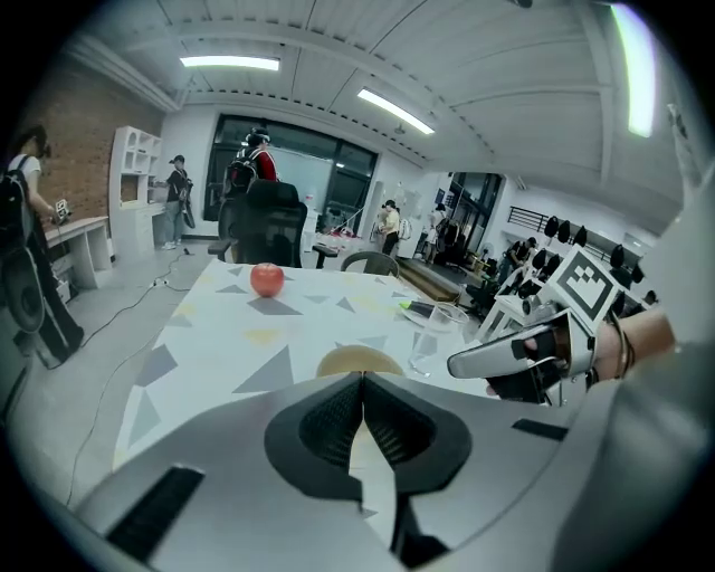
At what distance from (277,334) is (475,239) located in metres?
6.30

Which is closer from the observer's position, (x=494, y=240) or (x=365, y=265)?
(x=365, y=265)

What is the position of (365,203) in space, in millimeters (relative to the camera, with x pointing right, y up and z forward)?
(122, 2004, 3739)

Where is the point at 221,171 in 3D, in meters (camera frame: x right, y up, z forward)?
(-2.751, 2.326, 2.378)

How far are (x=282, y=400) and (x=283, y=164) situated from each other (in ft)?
13.36

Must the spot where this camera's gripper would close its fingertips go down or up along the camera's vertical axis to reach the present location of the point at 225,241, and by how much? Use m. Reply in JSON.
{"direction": "up", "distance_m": 0.281}

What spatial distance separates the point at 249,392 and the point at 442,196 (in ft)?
17.49

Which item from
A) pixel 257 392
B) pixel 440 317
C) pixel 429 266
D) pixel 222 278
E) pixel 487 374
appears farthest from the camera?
pixel 429 266

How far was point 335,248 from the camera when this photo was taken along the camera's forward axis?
3569 mm

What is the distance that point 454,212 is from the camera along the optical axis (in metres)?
4.47

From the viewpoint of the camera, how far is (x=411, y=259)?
13.661ft

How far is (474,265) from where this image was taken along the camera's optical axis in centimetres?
478.8

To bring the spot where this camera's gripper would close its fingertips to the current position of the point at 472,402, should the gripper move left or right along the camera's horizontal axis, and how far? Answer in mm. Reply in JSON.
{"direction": "right", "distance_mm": 41}

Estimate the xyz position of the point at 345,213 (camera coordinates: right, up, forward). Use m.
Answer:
(-0.350, 1.752, 3.754)

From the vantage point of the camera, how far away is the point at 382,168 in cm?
327.3

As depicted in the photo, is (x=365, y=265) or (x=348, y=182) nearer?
(x=365, y=265)

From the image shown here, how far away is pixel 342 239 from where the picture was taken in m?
3.56

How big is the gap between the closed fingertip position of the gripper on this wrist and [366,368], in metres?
0.13

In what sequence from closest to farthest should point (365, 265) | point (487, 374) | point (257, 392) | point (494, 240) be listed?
point (487, 374), point (257, 392), point (365, 265), point (494, 240)

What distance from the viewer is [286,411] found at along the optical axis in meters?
0.06

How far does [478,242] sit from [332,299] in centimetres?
631.4

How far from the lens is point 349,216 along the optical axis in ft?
12.48

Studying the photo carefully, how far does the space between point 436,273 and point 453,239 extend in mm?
1718

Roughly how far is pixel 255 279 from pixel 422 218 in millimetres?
4612

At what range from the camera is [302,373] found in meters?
0.23

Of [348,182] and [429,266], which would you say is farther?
[429,266]

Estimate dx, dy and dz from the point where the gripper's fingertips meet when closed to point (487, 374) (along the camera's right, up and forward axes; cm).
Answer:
(10.3, -2.2, 0.8)
